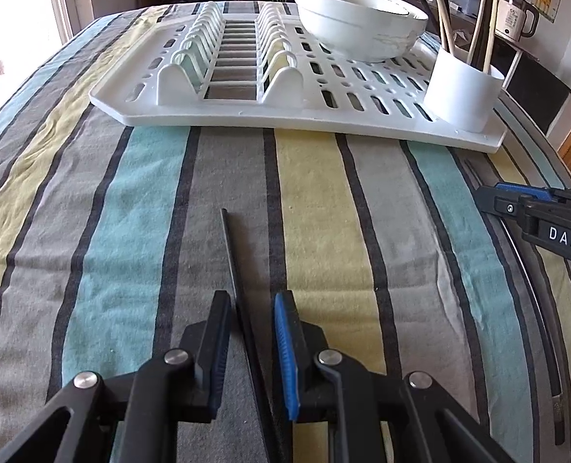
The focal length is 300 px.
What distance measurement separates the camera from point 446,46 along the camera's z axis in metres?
0.202

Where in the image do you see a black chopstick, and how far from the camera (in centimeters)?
(233,251), 14.3 centimeters

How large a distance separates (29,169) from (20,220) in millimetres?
52

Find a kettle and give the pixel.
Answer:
(516,13)

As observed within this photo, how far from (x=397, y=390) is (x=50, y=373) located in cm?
14.0

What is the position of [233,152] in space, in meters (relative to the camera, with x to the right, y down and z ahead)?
(-0.032, -0.051, 0.184)

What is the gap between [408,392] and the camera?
67 mm

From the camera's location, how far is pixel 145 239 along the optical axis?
14.0cm

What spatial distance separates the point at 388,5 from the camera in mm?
273

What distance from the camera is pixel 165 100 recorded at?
7.38 inches

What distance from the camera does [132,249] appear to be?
13.6cm

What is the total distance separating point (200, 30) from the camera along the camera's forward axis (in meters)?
0.232

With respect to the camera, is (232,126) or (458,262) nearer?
(458,262)

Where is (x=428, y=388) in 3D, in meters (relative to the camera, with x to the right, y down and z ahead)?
(0.040, 0.043, 0.067)

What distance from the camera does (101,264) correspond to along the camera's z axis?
12.8cm

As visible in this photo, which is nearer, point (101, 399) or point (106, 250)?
point (101, 399)

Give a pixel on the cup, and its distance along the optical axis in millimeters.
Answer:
(462, 96), 205 millimeters

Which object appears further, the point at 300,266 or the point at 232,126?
the point at 232,126

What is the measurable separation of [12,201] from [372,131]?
0.259m

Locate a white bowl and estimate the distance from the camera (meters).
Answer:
(360, 23), 0.228 meters
